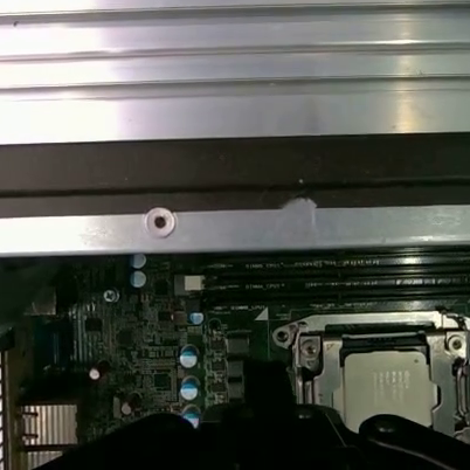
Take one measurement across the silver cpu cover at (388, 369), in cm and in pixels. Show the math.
Actual size ≈ 8.5 cm
Edge pixels: (289, 362), (469, 375)
Apparent size = √((469 - 289)² + (375 - 362)²) = 180 px
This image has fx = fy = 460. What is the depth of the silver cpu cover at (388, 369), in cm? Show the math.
Depth = focal length × actual size / apparent size = 460 × 8.5 / 180 = 21.7 cm
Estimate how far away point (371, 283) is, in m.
0.222
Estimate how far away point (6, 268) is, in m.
0.135
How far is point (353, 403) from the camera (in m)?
0.213
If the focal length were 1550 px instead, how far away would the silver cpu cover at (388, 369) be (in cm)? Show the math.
Depth = focal length × actual size / apparent size = 1550 × 8.5 / 180 = 73.2 cm
